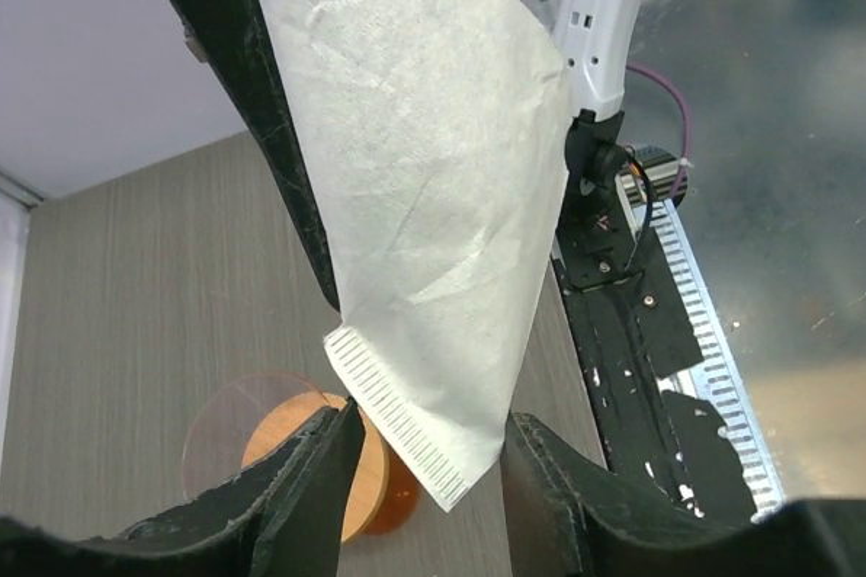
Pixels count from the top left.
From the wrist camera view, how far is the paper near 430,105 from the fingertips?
About 7.7 centimetres from the paper near 430,105.
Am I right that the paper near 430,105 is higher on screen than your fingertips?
Yes.
